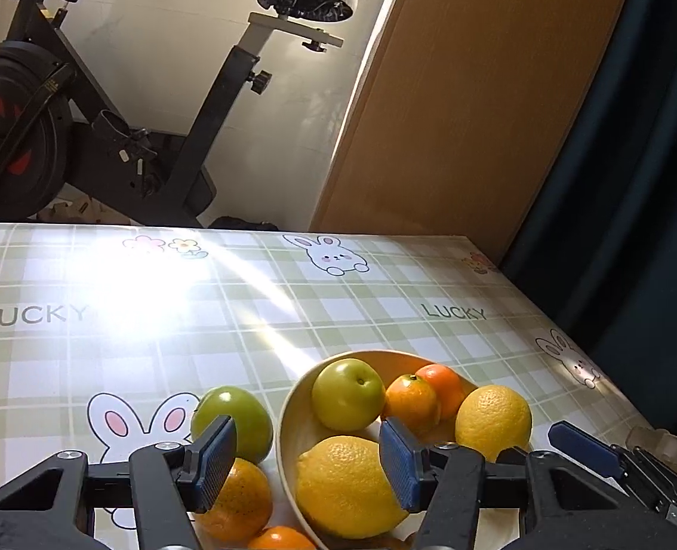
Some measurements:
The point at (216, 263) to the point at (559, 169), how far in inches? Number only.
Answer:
20.6
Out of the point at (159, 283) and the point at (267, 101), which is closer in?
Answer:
point at (159, 283)
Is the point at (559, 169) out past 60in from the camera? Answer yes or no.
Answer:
no
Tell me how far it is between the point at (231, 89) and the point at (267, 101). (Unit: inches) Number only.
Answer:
15.5
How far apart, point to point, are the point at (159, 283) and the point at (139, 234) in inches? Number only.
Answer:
3.2
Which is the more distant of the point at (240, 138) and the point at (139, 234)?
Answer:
point at (240, 138)
